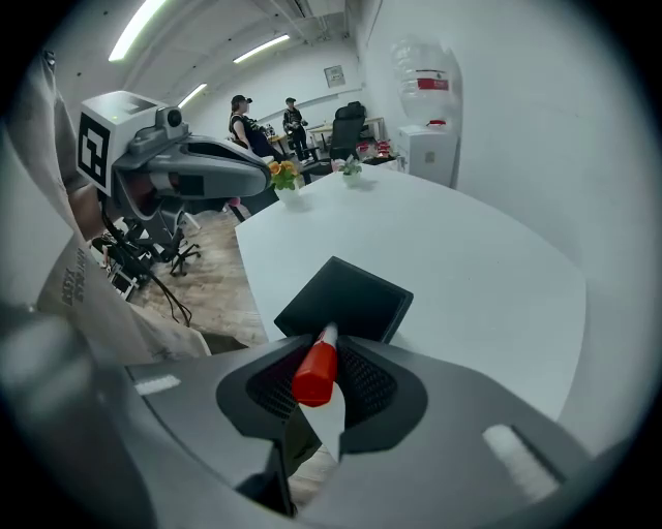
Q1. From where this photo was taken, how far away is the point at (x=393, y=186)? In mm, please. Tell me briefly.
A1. 449 mm.

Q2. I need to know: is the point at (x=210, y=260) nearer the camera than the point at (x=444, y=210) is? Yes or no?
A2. no

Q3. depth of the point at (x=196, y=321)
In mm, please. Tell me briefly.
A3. Roughly 1314 mm from the viewpoint.

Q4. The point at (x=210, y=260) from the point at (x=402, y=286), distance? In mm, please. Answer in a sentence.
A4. They're about 2469 mm apart.

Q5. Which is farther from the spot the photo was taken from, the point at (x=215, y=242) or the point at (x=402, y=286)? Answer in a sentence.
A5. I'd go with the point at (x=215, y=242).

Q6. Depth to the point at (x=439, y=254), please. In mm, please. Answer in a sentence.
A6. The point at (x=439, y=254) sits about 261 mm away.

